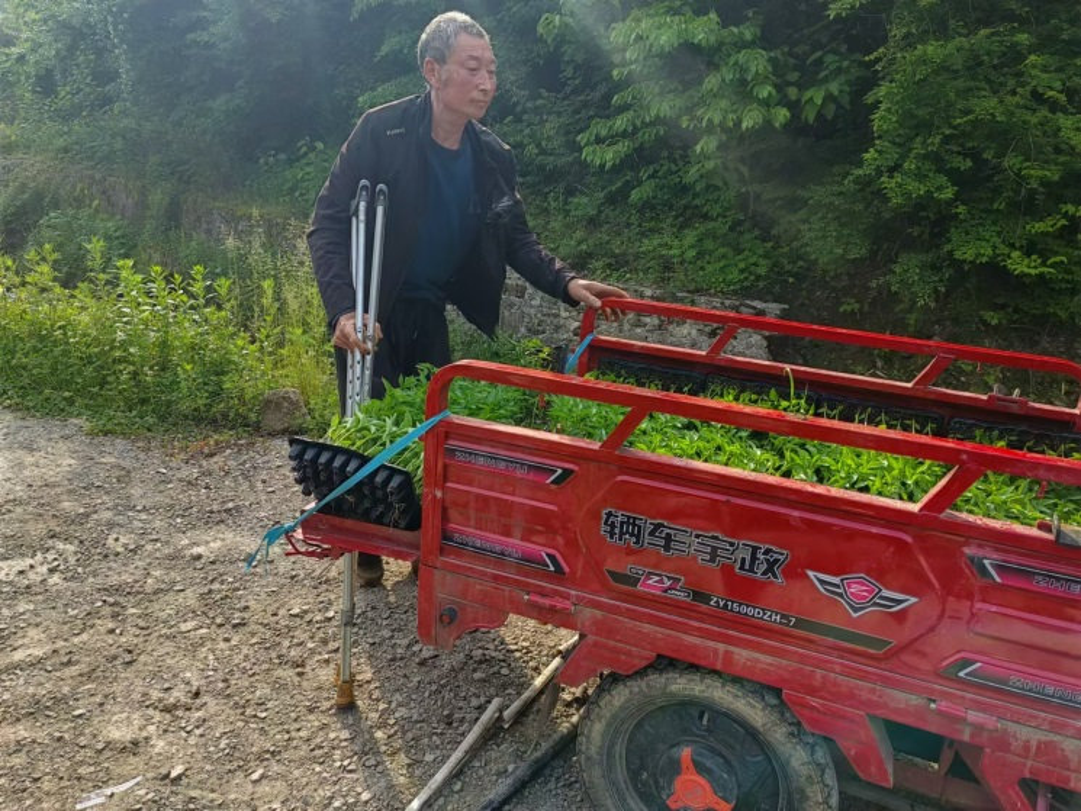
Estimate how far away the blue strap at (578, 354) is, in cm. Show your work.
Endpoints: (592, 332), (568, 374)
Real size ≈ 23.7 cm
Size in the image = √((592 − 568)² + (374 − 332)²) = 48 px
Focal length ≈ 760 px
Depth = focal length × real size / size in the image = 760 × 23.7 / 48 = 375.2 cm
